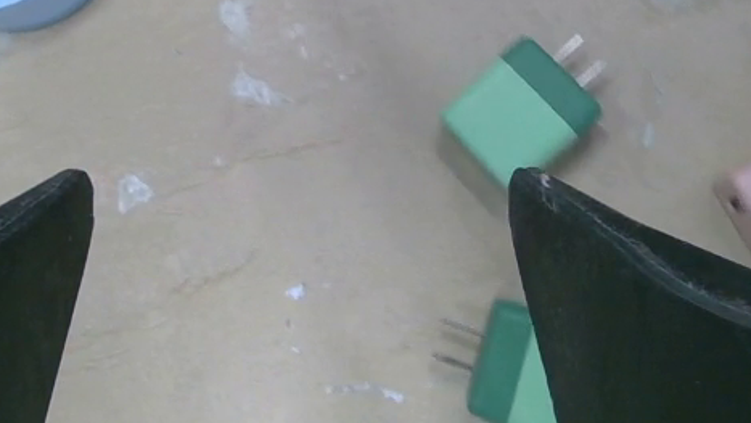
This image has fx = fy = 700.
Is the claim 'the green plug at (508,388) is not on the right side of the photo' correct?
A: no
B: yes
A
If this photo were flipped vertically, would the green plug appear on the left or right side of the gripper?
A: right
B: left
A
